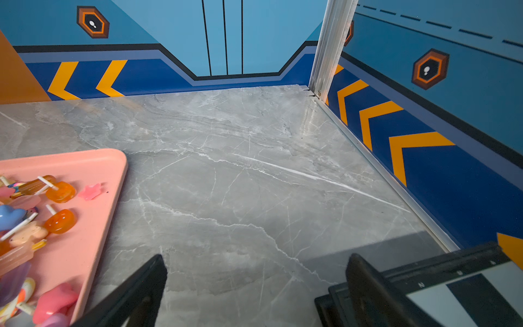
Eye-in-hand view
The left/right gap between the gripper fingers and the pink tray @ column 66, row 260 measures 0.170 m left.
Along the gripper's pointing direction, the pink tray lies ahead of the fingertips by 0.044 m.
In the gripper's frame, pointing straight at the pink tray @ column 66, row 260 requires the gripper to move down.
